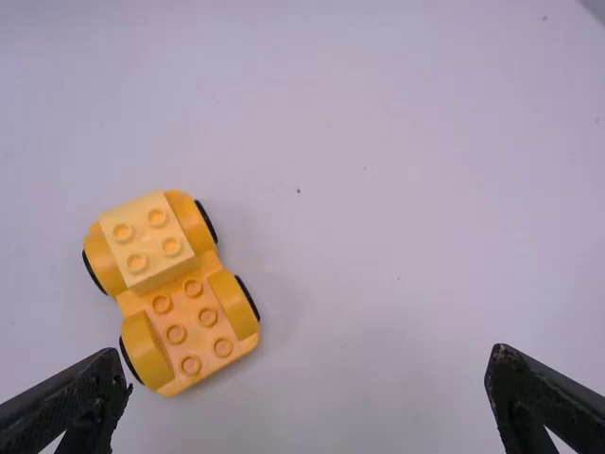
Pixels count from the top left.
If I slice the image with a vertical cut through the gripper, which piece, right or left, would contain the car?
left

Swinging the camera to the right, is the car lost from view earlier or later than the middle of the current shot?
earlier

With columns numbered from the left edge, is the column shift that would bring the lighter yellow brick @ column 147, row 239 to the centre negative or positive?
positive

